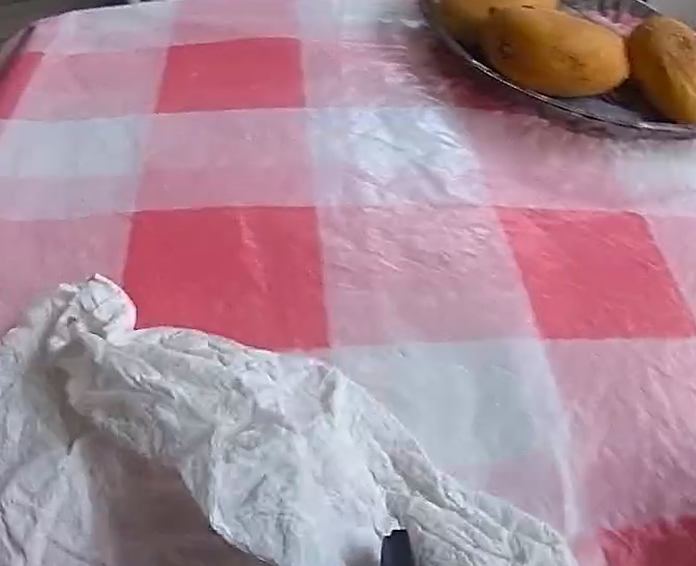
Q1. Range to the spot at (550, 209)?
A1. 19.7 cm

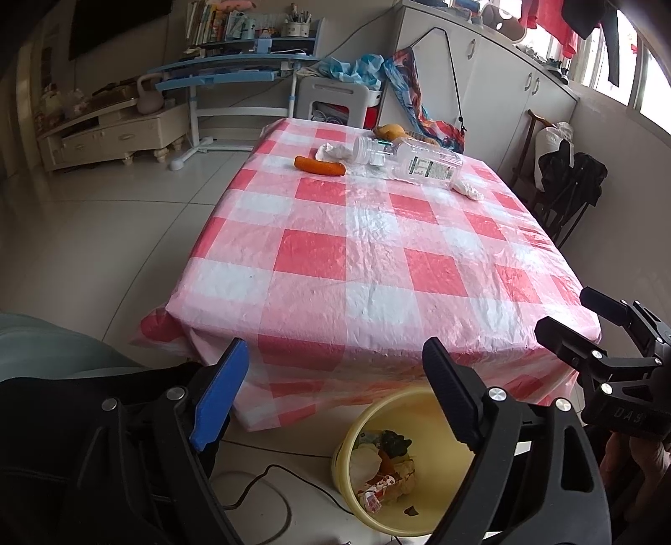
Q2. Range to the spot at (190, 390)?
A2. 7.2 cm

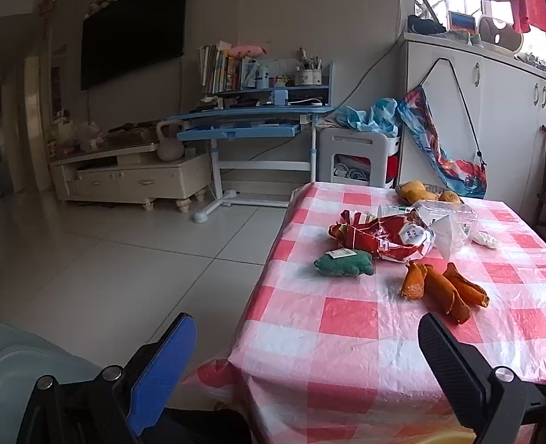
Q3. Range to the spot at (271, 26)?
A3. 131.3 cm

